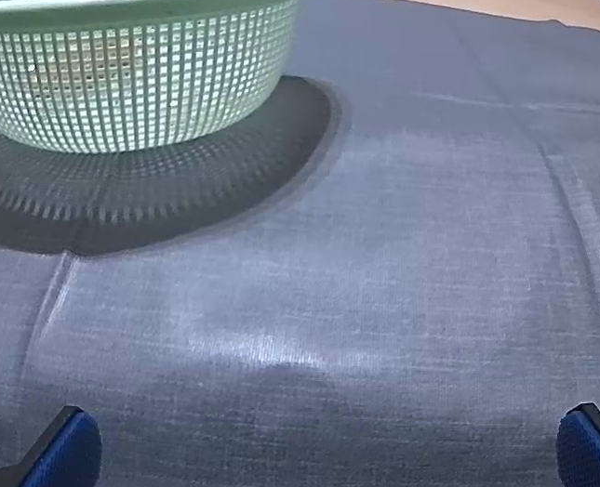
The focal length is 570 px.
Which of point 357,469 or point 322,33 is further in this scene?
point 322,33

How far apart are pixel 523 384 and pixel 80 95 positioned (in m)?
0.18

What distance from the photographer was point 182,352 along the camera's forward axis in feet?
0.56

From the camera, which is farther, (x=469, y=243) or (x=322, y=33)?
(x=322, y=33)

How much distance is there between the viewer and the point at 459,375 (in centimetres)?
16.7

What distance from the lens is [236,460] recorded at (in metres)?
0.16

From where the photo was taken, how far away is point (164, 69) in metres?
0.20

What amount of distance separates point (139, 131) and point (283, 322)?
3.87 inches

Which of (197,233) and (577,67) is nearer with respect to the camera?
(197,233)

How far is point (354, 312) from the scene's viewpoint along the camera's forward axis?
0.599ft

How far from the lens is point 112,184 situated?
0.23 m

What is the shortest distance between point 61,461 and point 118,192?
0.14 metres

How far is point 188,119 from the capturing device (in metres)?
0.22

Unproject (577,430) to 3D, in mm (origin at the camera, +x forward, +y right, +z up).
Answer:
(98, 54, -36)

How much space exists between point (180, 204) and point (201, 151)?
0.04 metres

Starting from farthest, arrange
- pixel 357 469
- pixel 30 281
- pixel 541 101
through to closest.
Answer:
pixel 541 101, pixel 30 281, pixel 357 469

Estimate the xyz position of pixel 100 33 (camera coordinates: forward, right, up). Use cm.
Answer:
(17.9, -6.9, 7.2)

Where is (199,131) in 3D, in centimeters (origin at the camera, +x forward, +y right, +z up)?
(23.5, -4.2, 4.7)

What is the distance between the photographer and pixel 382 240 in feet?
0.68

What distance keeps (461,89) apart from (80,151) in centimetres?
21.6

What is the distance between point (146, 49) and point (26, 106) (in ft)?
0.19

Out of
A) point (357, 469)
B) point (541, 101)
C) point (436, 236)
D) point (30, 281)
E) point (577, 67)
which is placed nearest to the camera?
point (357, 469)

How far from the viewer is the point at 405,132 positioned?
0.874 ft
